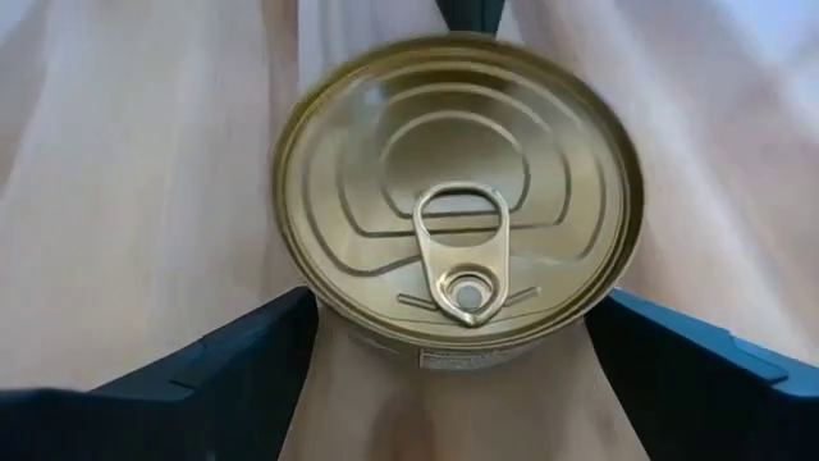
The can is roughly 78 mm across.
